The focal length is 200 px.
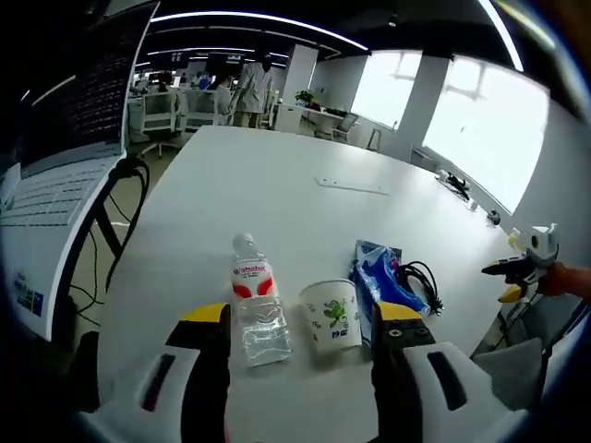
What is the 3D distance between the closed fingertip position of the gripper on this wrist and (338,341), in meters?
0.097

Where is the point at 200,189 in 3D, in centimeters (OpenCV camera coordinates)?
(-23.1, -7.0, 40.2)

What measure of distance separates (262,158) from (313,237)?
15.11 inches

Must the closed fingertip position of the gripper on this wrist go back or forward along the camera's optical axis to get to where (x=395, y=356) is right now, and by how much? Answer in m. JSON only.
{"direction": "back", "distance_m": 0.073}

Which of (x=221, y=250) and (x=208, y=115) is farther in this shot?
(x=208, y=115)

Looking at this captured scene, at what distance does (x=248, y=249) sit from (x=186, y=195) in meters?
0.232

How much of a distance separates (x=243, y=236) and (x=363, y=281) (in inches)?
7.49

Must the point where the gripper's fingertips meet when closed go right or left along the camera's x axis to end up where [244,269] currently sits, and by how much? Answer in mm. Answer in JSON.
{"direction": "left", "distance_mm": 61}

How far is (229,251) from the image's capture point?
0.290 m

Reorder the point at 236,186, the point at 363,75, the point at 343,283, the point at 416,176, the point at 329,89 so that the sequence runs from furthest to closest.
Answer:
the point at 329,89, the point at 363,75, the point at 416,176, the point at 236,186, the point at 343,283

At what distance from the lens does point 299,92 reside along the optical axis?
321.8 cm

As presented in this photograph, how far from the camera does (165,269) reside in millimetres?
227

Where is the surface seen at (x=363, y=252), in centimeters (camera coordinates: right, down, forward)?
(11.5, 6.0, 34.5)

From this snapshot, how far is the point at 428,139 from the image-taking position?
7.720ft

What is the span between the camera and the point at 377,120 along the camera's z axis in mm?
3407

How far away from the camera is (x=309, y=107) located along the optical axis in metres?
3.223

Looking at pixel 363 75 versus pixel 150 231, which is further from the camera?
pixel 363 75

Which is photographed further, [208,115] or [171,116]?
[208,115]

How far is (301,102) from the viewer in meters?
3.170

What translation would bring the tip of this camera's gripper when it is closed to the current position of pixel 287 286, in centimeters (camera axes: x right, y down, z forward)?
(-1.7, 4.5, 14.5)

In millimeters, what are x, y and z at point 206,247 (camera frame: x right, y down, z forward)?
(-151, 44, 283)

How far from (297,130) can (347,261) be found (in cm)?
329.6

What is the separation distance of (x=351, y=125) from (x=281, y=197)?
117.09 inches

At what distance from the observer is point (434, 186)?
105.2cm

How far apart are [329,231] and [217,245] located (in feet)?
0.719

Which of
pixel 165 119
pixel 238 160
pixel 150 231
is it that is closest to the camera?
pixel 150 231

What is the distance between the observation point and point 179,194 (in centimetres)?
36.8
